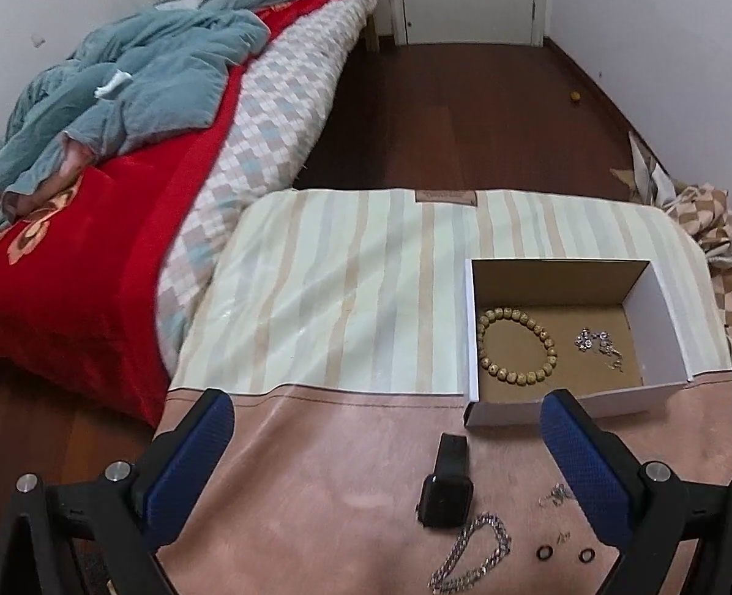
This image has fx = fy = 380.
<question>At which pixel can you see the black smartwatch, and how far away, in millimetres?</question>
<answer><447, 485>, 222 millimeters</answer>
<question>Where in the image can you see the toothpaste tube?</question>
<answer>not found</answer>
